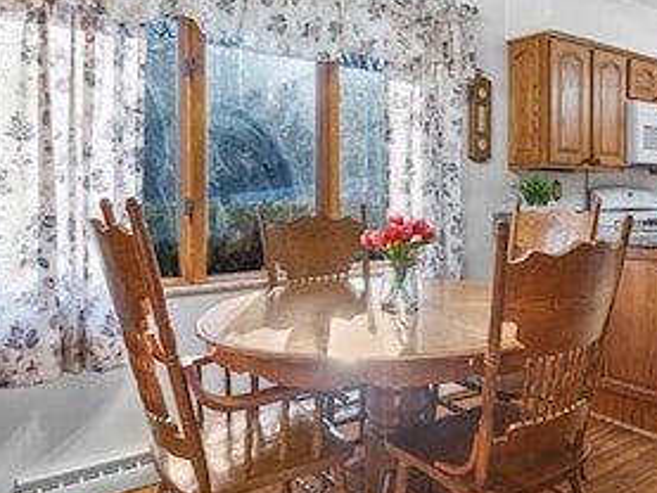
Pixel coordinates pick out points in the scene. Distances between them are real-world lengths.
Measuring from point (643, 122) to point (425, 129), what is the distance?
1.63m

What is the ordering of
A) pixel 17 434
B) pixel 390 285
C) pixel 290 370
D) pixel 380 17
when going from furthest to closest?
1. pixel 380 17
2. pixel 17 434
3. pixel 390 285
4. pixel 290 370

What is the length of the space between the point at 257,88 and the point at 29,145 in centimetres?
99

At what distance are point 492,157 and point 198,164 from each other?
5.62 ft

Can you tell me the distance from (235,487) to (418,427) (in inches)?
20.2

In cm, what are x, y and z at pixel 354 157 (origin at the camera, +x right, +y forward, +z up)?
(16, 337, 48)

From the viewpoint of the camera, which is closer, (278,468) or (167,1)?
(278,468)

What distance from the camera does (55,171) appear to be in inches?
100.0

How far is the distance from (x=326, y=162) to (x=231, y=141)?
479 mm

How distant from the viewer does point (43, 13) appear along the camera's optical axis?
97.6 inches

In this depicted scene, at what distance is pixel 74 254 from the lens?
2.60m

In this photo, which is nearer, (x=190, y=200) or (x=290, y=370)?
(x=290, y=370)

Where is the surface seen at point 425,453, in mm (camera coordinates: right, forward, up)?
(266, 1671, -531)

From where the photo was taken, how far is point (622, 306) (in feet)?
9.11

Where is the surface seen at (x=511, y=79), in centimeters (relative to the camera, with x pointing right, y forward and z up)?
(114, 374, 105)

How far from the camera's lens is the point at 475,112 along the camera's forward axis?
3612mm

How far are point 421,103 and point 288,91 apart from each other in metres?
0.69

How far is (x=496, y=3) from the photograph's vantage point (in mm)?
3686

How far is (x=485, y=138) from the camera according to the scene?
3636 mm

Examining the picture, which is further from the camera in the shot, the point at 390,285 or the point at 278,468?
the point at 390,285

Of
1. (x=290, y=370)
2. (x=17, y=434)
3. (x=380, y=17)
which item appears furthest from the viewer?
(x=380, y=17)

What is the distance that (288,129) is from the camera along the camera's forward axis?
10.6ft

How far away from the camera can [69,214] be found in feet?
8.48
